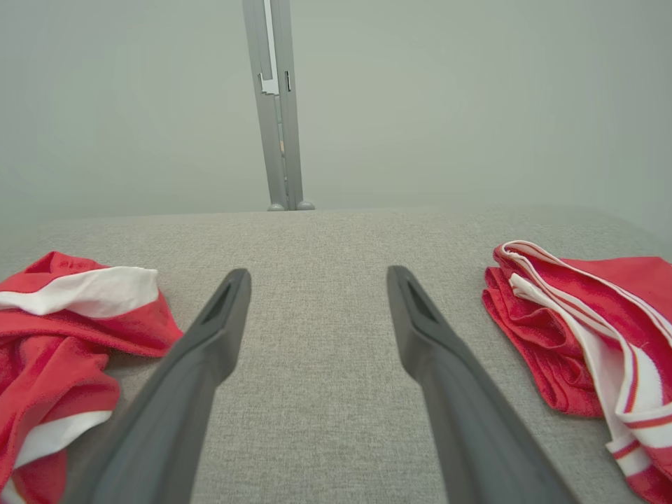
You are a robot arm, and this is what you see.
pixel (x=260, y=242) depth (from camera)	37 centimeters
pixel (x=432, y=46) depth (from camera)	62 centimeters
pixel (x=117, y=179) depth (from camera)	71 centimeters
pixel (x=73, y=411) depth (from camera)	17 centimeters
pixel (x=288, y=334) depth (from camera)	25 centimeters
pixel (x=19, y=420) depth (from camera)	14 centimeters
